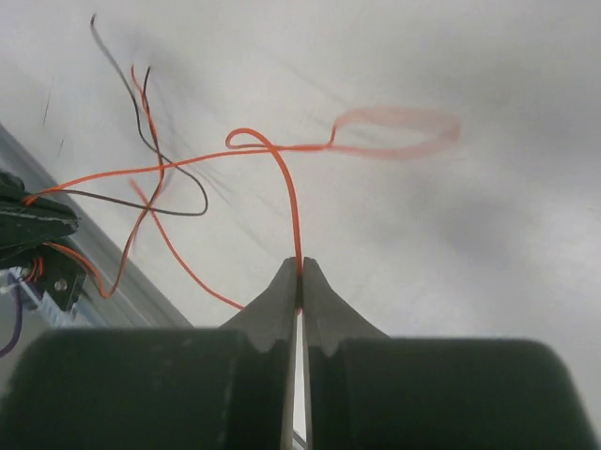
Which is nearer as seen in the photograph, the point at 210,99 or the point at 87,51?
the point at 210,99

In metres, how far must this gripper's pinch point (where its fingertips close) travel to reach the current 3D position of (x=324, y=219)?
0.10

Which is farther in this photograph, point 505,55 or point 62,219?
point 62,219

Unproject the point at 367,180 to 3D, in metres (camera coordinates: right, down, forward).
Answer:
(0.042, -0.030, 0.231)

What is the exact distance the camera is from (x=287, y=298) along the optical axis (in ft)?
0.33

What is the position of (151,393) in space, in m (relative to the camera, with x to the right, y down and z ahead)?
(-0.012, 0.014, 0.030)

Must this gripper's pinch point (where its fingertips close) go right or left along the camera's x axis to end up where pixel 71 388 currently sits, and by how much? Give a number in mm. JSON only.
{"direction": "left", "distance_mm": 18}

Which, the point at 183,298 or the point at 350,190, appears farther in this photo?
the point at 183,298

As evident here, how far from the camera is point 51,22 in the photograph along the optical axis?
36.3cm

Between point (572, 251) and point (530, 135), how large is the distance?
63 mm

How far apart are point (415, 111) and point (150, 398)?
8.47 inches

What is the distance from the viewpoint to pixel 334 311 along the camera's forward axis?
91 millimetres

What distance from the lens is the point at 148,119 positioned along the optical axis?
31.6 cm

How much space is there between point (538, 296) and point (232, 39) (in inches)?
10.20

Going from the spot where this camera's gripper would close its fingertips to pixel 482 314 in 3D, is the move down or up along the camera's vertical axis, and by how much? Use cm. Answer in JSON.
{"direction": "down", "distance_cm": 3.2}

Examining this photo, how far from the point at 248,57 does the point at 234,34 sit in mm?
22

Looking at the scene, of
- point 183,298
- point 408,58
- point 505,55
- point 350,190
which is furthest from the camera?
point 183,298

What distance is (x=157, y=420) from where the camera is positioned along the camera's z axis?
2.9 cm

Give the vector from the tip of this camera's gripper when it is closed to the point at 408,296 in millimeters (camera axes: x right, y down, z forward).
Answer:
(69, 25, 78)

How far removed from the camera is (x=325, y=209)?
0.25m

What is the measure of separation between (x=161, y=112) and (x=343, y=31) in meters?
0.17

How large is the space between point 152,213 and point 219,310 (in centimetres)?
10.7

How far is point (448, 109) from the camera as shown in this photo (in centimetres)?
20.3

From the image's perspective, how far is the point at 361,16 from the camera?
0.725 ft

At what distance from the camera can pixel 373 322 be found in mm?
241

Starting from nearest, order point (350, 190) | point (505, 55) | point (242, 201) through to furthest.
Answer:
point (505, 55) → point (350, 190) → point (242, 201)

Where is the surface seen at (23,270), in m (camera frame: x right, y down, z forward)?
(-0.324, 0.051, 0.425)
